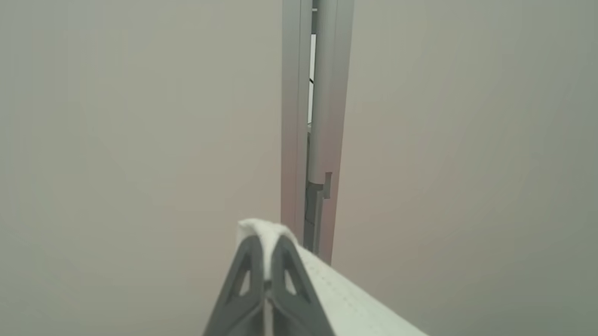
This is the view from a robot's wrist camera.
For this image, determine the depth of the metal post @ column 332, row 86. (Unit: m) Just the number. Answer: 0.415
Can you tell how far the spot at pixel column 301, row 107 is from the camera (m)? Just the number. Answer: 0.411
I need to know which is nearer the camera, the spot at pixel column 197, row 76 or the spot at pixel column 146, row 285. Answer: spot at pixel column 197, row 76
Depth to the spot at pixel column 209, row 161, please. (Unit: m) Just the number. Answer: 0.404
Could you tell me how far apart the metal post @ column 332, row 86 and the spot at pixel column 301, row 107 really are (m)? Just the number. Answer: 0.041
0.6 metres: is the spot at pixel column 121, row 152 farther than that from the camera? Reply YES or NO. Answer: NO
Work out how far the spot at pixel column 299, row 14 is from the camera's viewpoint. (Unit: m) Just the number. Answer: 0.381
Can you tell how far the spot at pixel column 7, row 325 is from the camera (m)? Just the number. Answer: 0.408
